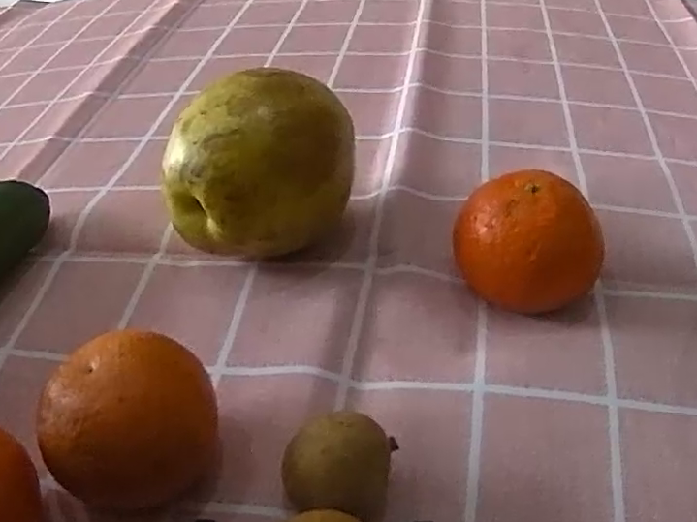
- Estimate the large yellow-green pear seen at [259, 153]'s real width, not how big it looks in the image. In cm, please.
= 6
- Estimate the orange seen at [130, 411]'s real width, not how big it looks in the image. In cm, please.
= 4
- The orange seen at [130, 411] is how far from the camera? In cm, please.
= 16
